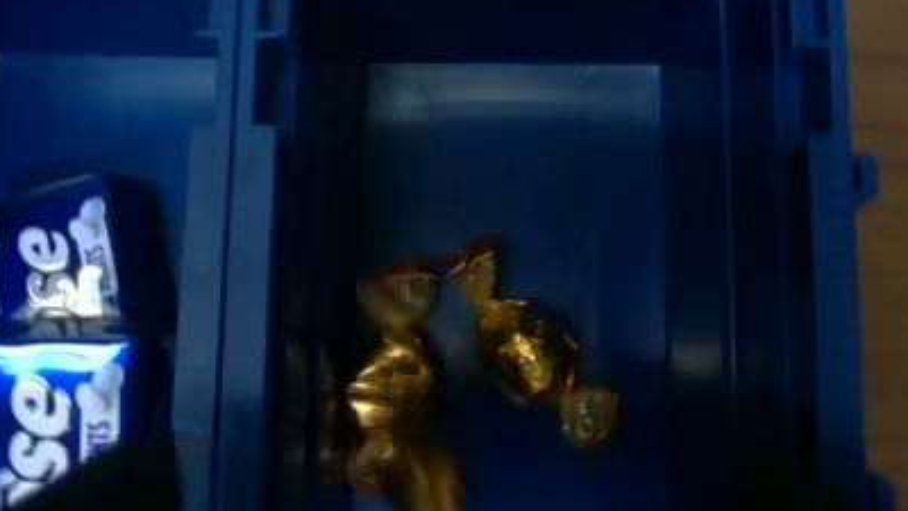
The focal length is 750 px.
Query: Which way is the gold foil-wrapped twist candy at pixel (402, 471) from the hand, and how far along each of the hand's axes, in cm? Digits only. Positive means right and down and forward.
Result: (-1.5, 6.7, 5.5)
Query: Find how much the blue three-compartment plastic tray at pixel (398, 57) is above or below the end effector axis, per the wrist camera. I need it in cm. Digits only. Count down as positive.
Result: -1.6
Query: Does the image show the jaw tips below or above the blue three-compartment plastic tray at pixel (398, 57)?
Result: below
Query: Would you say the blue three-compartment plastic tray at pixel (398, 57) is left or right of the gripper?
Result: left
